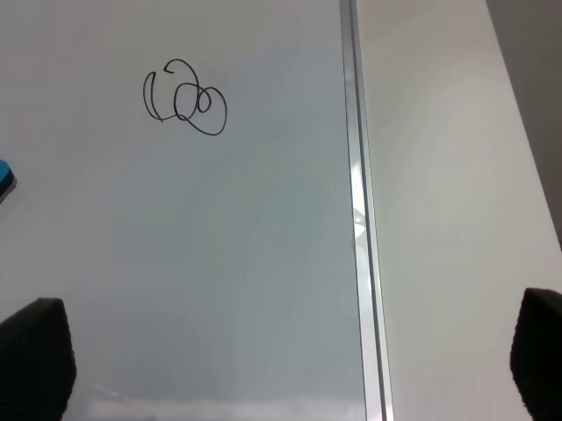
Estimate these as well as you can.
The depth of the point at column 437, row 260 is 41.4 centimetres.
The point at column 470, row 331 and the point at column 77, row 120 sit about 35.8 centimetres from each other.
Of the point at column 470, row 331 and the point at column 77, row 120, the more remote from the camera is the point at column 77, row 120.
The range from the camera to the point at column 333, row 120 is 47.2 centimetres.
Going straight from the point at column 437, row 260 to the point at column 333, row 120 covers 15.3 centimetres.
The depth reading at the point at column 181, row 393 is 34.3 centimetres.
